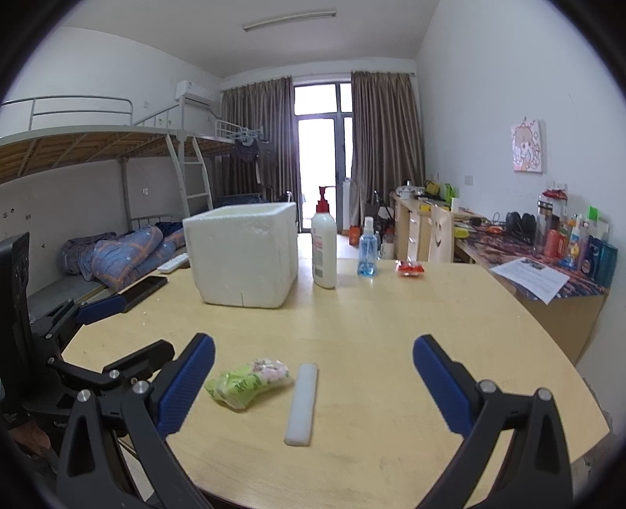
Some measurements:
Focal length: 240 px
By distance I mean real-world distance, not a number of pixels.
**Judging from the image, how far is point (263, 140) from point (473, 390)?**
383.6 centimeters

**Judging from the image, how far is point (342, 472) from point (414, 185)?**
360.9 centimeters

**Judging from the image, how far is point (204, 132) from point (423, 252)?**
366.3 centimeters

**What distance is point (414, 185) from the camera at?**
315.7 centimeters

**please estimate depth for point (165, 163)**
253.2 centimeters

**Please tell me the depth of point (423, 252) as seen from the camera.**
163.8 centimeters

